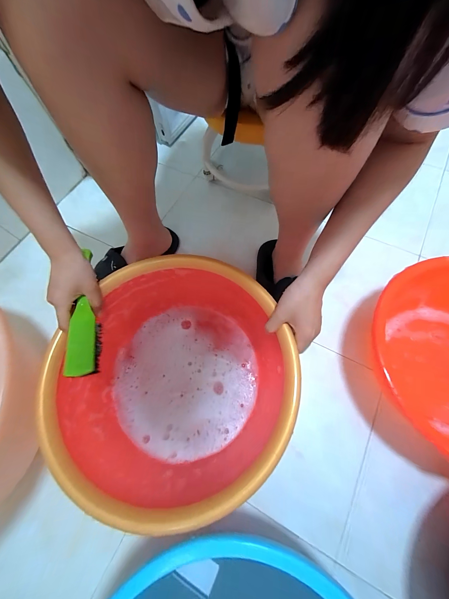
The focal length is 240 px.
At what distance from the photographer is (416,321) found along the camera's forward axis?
1.649 ft

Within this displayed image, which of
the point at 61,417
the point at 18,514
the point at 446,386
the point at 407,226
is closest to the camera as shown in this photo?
the point at 61,417

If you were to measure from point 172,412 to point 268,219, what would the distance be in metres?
0.49

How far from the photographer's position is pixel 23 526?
15.12 inches

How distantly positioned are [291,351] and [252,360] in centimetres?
12.7

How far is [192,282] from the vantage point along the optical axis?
1.545 ft

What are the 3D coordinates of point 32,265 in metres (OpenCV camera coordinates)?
(-0.499, -0.089, 0.627)

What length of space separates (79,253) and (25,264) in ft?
1.23

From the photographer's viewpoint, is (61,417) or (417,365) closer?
(61,417)

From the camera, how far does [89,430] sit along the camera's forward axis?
37.9cm

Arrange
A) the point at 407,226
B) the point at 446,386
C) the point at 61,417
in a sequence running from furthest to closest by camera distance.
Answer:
the point at 407,226 > the point at 446,386 > the point at 61,417

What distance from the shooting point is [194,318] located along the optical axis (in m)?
0.51

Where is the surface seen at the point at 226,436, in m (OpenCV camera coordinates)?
(0.004, 0.237, 0.419)

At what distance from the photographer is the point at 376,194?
306 mm

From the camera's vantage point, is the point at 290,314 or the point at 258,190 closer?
the point at 290,314

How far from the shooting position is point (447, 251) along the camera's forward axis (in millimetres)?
591

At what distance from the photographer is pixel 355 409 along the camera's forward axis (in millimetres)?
443

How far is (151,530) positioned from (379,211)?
478mm

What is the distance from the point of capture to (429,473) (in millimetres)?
390

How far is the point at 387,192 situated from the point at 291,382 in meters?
0.28

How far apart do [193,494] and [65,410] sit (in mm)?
220

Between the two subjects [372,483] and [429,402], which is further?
[429,402]

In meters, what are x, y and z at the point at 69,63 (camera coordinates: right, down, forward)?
(-0.129, -0.196, 0.201)
